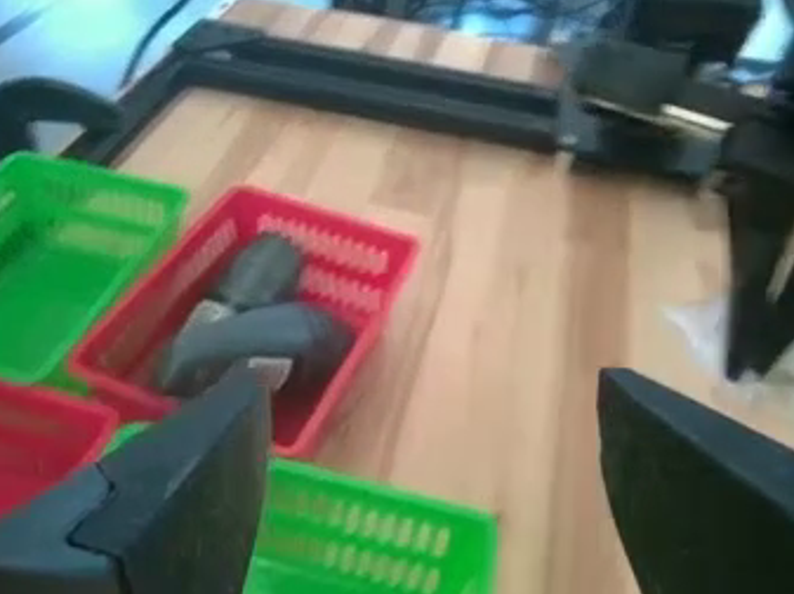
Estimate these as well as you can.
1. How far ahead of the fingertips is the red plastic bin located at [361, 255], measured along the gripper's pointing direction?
29.7 cm along the approach axis.
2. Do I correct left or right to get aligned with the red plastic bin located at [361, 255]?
Easy: left.
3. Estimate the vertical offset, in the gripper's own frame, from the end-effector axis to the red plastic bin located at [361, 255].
It's 7.9 cm down in the gripper's frame.
